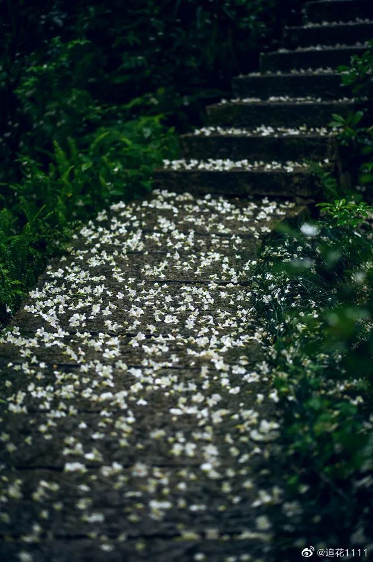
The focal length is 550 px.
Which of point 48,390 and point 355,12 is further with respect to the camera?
point 355,12

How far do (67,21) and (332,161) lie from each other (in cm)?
293

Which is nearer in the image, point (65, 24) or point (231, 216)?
point (231, 216)

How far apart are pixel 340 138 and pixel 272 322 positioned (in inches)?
95.9

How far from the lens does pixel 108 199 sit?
4.53 meters

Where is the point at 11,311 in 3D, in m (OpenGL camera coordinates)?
(-1.06, -0.18, -3.31)

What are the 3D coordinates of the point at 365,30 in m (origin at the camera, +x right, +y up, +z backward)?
(1.81, 2.53, -5.50)

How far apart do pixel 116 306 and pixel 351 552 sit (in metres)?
1.89

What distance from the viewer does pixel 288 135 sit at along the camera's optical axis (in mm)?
4727

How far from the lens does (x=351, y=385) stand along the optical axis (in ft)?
7.89

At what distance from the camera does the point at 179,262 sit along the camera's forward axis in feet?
12.1

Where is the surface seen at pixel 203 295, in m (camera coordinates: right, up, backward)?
(0.11, -0.09, -3.30)

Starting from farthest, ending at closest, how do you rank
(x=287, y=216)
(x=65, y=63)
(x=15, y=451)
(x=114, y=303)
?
(x=65, y=63) → (x=287, y=216) → (x=114, y=303) → (x=15, y=451)

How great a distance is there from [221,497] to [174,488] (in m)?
0.18

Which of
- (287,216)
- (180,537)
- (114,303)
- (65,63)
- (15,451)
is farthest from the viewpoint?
(65,63)

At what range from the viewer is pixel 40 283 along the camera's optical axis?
3.50 meters

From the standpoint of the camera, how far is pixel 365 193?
15.2ft

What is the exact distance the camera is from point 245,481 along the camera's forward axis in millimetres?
2020

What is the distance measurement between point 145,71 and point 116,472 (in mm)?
4186

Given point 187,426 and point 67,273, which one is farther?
point 67,273

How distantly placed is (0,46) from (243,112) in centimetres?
238

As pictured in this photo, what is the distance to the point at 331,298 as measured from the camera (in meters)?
3.03

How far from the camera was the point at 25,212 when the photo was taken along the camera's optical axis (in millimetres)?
4062
